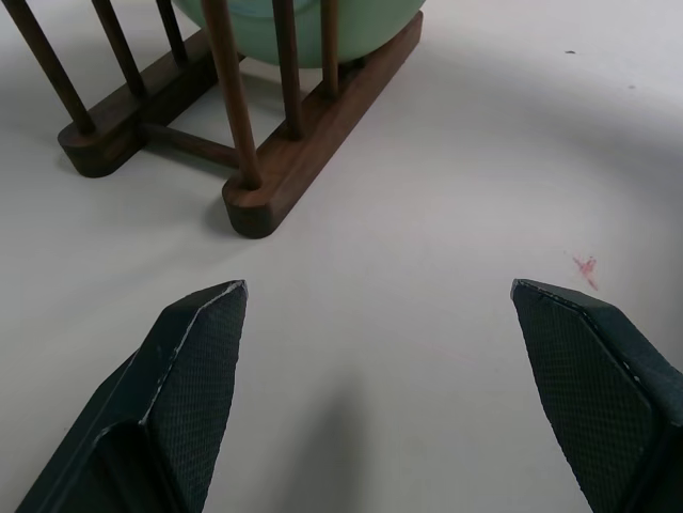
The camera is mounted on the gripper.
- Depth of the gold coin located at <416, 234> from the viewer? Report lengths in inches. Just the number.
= not in view
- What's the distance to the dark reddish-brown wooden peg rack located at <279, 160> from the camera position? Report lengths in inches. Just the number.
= 7.8
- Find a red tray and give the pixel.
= no red tray visible
